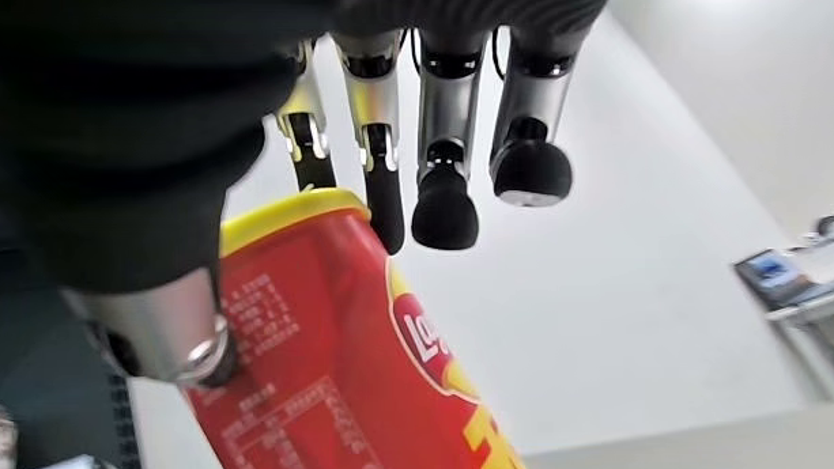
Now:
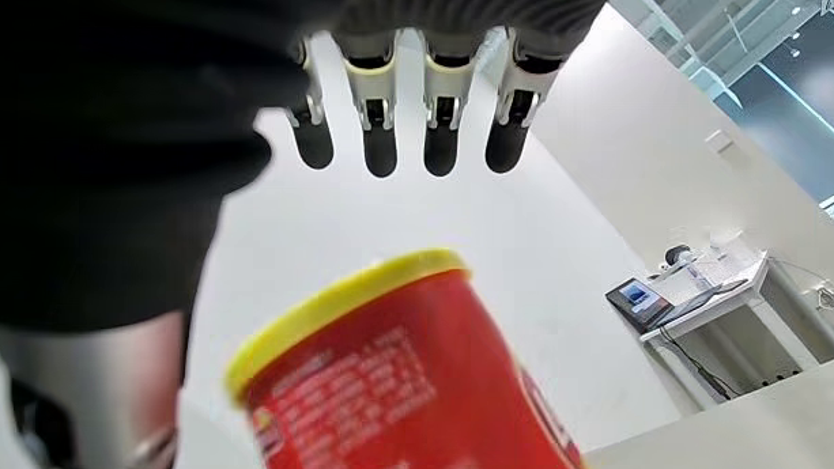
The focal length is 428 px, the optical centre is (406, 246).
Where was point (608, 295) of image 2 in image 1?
[737, 266]
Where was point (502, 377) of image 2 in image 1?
moved
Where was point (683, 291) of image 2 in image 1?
[833, 268]
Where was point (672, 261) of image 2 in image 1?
[825, 232]
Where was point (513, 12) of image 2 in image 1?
on the gripper
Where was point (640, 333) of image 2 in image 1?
[767, 311]
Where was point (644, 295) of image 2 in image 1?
[781, 269]
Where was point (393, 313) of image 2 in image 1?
moved
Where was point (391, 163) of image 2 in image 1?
moved
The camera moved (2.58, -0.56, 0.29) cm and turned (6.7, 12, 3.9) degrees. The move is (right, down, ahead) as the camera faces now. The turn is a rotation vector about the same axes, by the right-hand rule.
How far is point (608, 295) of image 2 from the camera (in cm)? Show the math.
In image 1: (737, 266)
Lens distortion: small
Corrected for the turn = (737, 266) rotated by (-6.7, -12, -3.9) degrees = (616, 294)
Disparity in x = 616 - 608 = 8 px, too small to triangulate
Estimated depth ≈ 166.4 cm
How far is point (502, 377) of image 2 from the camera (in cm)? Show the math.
In image 1: it moved, so can't triangulate
Estimated depth ≈ 9.0 cm
